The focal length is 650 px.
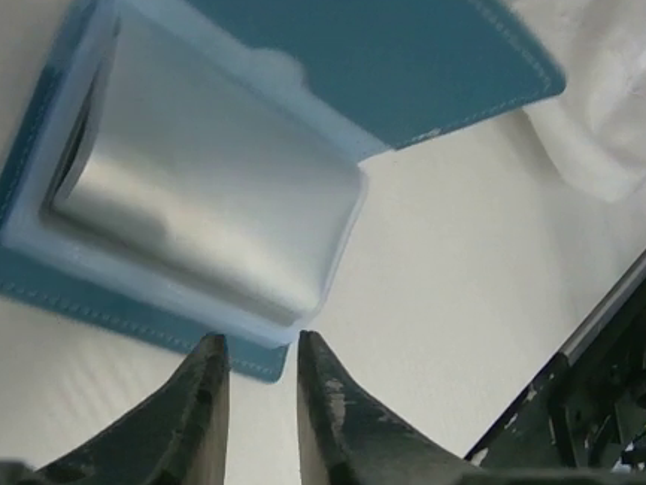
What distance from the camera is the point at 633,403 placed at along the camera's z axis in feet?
1.250

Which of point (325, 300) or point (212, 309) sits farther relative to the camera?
point (325, 300)

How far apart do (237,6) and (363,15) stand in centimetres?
3.2

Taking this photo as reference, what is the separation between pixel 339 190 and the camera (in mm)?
212

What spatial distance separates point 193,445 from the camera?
3.43 inches

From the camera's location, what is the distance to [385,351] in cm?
25.3

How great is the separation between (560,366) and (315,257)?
197 mm

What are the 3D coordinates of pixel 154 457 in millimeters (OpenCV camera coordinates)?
(-21, 27, 77)

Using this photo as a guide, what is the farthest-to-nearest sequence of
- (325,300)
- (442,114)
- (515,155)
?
1. (515,155)
2. (325,300)
3. (442,114)

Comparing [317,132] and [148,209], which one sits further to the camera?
[317,132]

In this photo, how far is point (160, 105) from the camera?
0.167 m

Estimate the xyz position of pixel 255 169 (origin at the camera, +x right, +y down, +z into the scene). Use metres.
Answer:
(-0.020, -0.021, 0.187)

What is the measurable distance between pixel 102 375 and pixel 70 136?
66 mm

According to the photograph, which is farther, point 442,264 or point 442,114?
point 442,264

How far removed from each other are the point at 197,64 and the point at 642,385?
0.321 m

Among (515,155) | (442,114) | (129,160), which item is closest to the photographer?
(129,160)

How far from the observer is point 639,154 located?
292 mm

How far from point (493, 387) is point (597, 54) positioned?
5.90 inches

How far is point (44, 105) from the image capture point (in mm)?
158

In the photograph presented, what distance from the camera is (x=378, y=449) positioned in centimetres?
8.1

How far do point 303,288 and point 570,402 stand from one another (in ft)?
0.655

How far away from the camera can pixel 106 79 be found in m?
0.157

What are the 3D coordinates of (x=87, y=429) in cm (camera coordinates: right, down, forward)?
(-6.5, 5.2, 17.2)
